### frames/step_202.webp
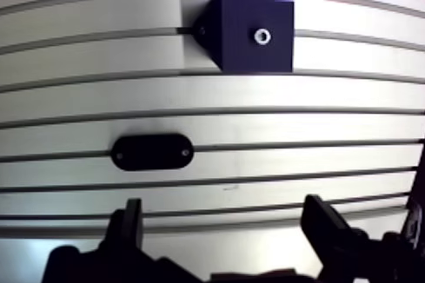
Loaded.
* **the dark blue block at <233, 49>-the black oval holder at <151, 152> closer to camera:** the dark blue block
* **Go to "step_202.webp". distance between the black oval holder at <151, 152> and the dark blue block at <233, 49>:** 16.9 cm
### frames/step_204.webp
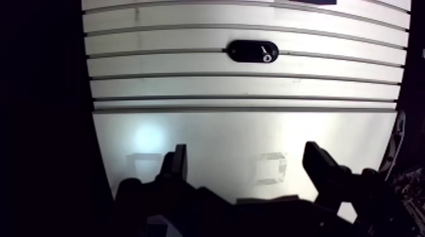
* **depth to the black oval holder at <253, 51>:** 46.2 cm
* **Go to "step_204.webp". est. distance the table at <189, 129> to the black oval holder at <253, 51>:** 21.8 cm
